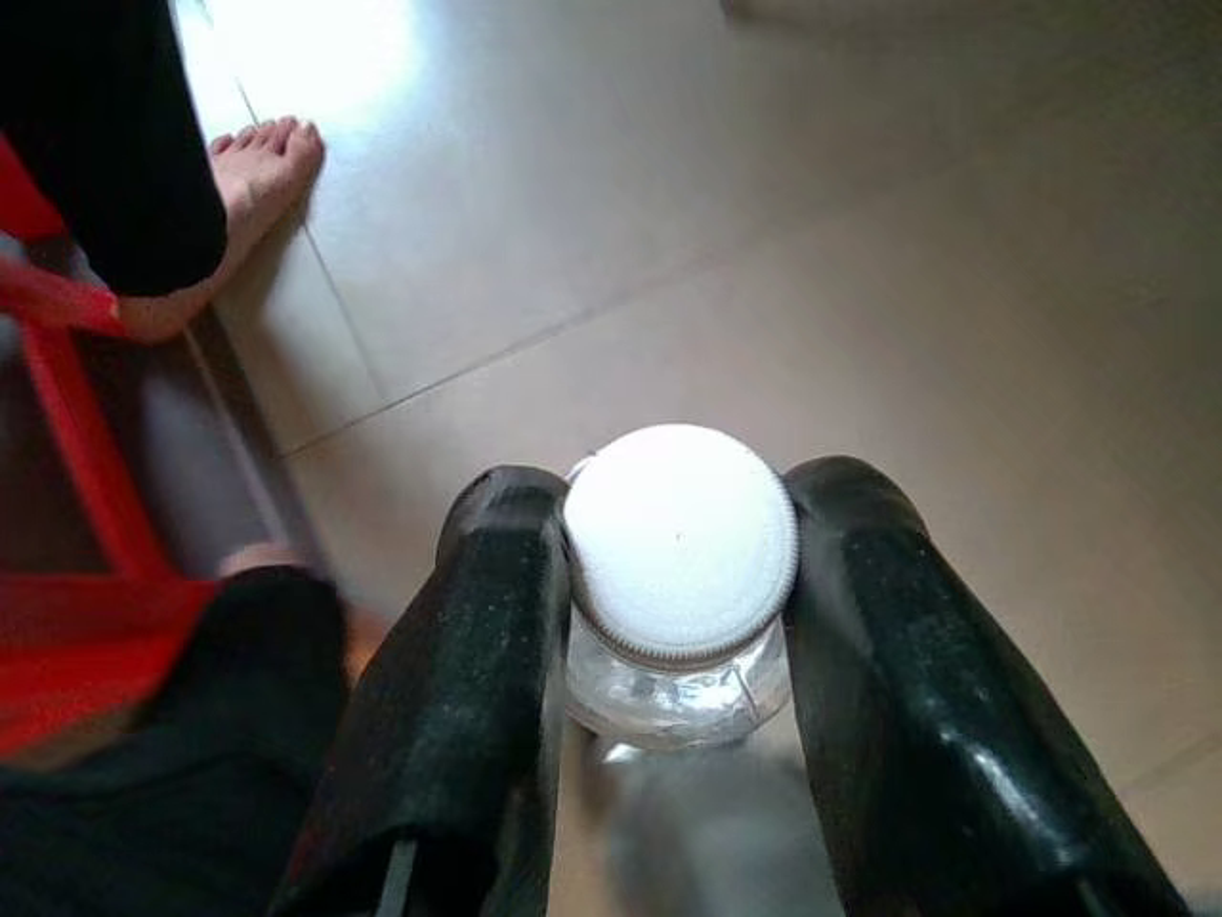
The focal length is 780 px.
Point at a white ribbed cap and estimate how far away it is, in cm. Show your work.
Position in the image: (680, 526)
Edge pixels: (665, 427), (700, 657)
Apparent span = sqrt((700 - 665)^2 + (657 - 427)^2) = 233 px
True span ≈ 2.7 cm
Distance from the camera = focal length * true span / apparent span = 780 * 2.7 / 233 = 9.0 cm
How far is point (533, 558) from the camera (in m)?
0.075
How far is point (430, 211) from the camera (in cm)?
68.8
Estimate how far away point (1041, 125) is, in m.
0.795
